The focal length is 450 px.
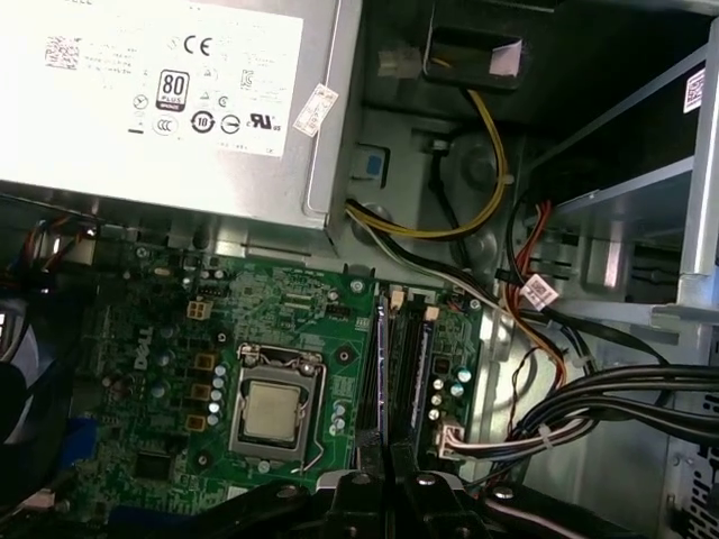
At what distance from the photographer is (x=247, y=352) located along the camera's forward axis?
0.27 m

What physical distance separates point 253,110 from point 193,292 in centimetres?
16.6

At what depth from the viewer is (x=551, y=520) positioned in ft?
0.29

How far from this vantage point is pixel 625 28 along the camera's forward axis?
0.14m

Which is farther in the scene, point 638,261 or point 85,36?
point 638,261

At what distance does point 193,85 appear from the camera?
0.428ft

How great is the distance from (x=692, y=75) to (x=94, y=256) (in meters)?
0.28

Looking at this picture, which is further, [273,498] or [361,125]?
[361,125]

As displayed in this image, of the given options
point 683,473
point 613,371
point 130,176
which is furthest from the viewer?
point 683,473

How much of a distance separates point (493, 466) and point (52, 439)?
21.4 cm

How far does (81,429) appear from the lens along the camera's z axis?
0.841ft

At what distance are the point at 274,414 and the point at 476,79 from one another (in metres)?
0.21

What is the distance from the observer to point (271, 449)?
26.3 centimetres

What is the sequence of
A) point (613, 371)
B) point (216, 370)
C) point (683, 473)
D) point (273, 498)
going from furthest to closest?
1. point (683, 473)
2. point (216, 370)
3. point (613, 371)
4. point (273, 498)

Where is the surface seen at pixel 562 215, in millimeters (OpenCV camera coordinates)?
(108, -31, 234)

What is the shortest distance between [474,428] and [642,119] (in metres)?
0.20

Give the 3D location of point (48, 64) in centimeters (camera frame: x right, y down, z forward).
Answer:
(-9.1, -6.2, 13.0)

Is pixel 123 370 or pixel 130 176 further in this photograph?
pixel 123 370

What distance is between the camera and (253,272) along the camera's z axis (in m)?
0.27

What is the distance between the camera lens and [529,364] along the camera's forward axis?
0.29 meters

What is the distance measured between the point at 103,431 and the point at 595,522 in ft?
0.89

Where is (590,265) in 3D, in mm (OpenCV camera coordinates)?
(148, -5, 282)

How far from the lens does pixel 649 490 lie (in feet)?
0.95
